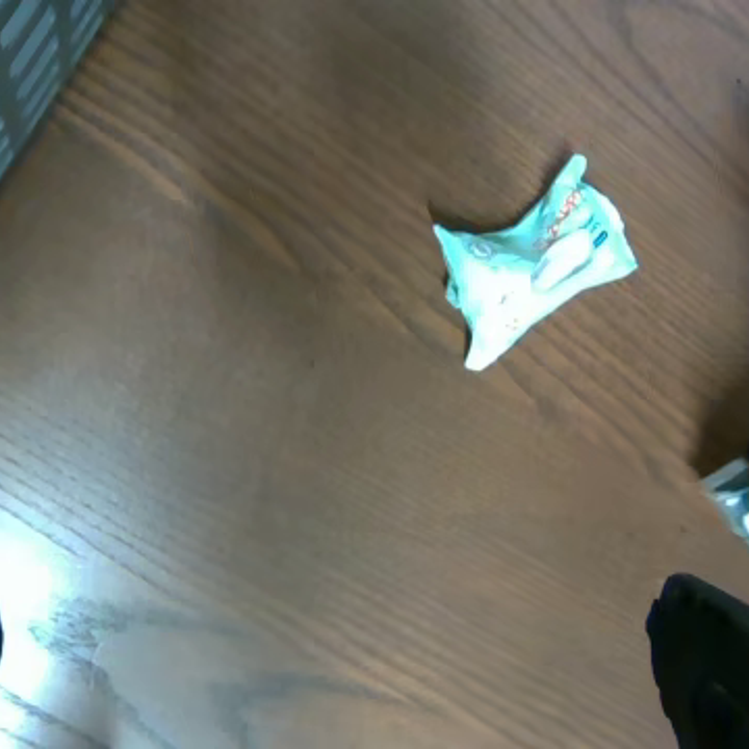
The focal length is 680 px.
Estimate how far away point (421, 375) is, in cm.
38.2
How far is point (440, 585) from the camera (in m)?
0.384
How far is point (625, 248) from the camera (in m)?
0.380
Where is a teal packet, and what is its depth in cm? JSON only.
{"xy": [525, 267], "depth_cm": 36.1}
